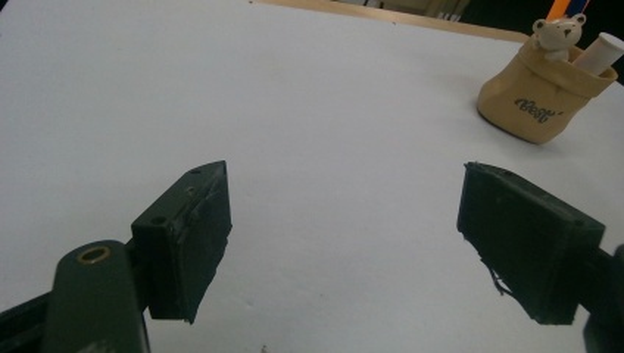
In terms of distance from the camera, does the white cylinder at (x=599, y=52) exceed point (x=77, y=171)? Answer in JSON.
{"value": true}

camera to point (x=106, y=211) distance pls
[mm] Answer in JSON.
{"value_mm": 159}

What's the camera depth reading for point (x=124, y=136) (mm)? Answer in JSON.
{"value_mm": 193}

